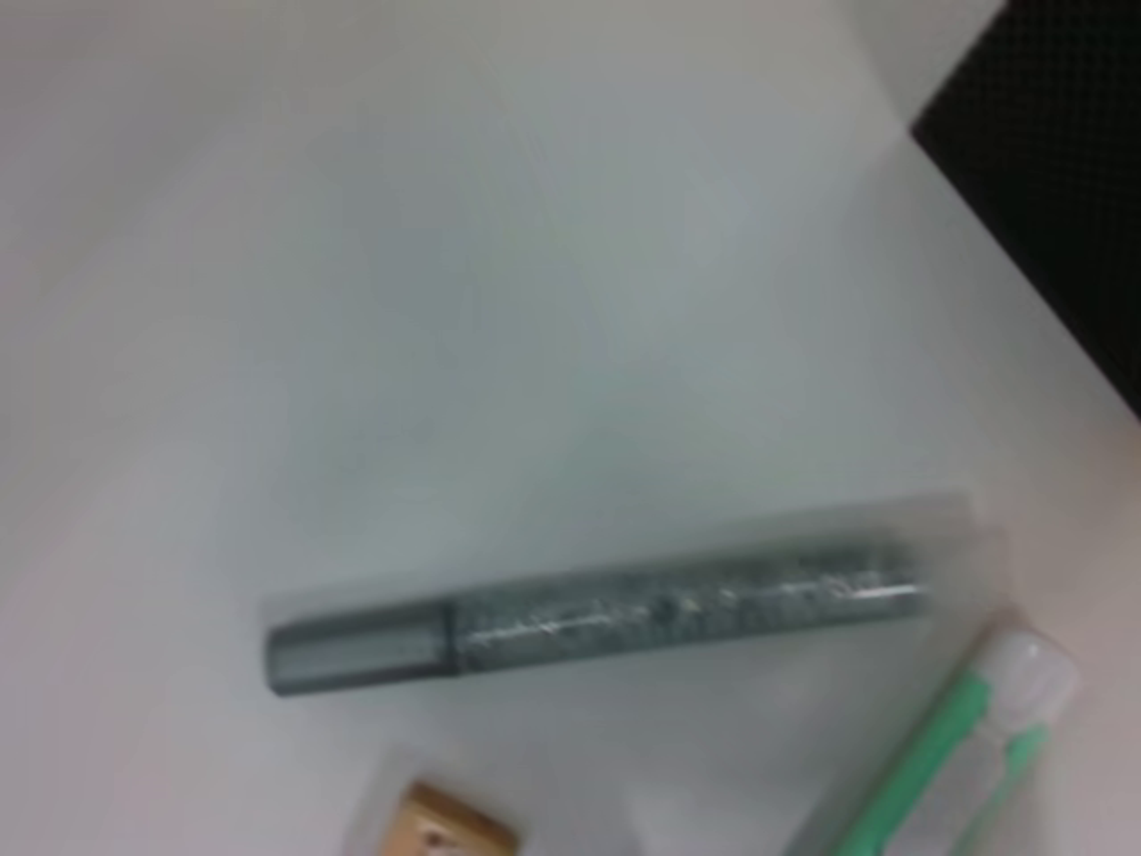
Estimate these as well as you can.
the grey glue stick maximum length ... 5 inches
the green art knife seen at (945, 749) → the grey glue stick seen at (660, 607) length ... 2 inches
depth at the green art knife ... 7 inches
